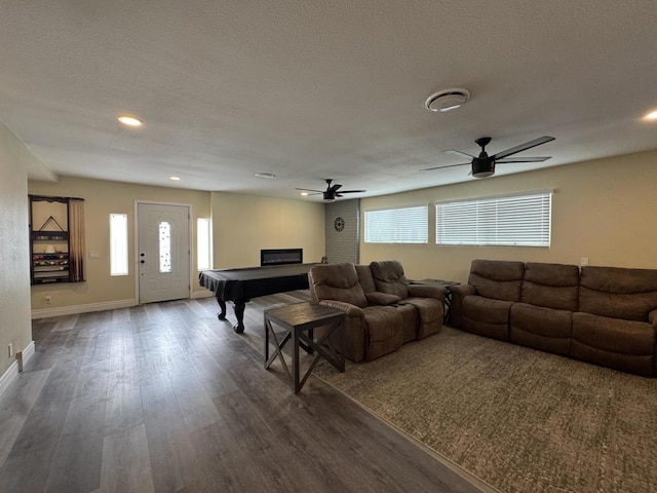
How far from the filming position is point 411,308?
3562 millimetres

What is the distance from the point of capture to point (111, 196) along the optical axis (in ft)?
17.1

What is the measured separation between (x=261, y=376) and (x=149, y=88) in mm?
2688

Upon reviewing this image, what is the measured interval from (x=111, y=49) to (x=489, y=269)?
16.4 ft

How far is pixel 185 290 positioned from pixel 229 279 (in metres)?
3.04

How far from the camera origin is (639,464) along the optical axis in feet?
5.39

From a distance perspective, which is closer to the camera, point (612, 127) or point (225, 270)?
point (612, 127)

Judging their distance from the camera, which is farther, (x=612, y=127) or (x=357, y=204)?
(x=357, y=204)

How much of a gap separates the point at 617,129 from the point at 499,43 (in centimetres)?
231

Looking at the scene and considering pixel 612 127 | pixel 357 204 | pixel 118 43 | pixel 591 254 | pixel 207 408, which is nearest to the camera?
pixel 118 43

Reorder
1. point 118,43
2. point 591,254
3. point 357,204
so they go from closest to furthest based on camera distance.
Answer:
point 118,43
point 591,254
point 357,204

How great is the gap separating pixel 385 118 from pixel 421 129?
49 centimetres

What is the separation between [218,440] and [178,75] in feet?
8.28

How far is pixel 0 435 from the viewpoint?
1.88m

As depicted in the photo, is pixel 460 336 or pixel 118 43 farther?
pixel 460 336

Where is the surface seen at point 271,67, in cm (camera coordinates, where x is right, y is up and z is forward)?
(-36, 114, 169)

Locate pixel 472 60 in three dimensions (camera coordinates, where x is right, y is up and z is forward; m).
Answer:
(0.88, 1.14, 1.62)

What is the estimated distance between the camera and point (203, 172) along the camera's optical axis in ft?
14.4

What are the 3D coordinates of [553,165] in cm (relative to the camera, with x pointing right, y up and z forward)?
(345, 123, 404)

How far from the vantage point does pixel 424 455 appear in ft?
5.70

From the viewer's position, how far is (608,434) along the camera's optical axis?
1.90m

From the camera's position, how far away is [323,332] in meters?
3.25

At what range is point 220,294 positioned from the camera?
3.83 metres
